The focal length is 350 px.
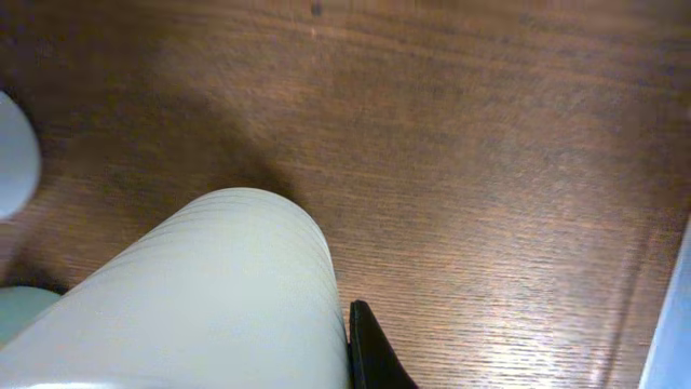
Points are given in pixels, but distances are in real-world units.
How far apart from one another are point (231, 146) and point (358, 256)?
6.6 centimetres

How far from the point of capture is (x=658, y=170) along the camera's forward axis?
5.28 inches

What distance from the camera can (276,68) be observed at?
12.7 cm

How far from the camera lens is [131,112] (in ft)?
0.430

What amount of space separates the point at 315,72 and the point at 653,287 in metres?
0.163

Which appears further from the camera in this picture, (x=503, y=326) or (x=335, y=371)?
(x=503, y=326)

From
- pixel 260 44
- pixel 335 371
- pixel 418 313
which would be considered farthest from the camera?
pixel 418 313

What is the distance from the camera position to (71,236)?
14.2cm

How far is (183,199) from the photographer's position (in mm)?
138

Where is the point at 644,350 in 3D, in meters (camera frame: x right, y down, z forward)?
(0.129, 0.067, 0.150)

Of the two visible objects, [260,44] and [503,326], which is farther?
[503,326]

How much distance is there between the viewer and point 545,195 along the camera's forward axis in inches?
5.38

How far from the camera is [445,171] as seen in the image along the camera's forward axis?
13.5 cm

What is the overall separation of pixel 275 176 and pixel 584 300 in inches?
5.42

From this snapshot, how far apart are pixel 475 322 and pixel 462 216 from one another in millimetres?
47

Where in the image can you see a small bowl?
[216, 292]

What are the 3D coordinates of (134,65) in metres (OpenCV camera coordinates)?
(-0.078, -0.048, 0.127)

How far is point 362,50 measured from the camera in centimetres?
12.6
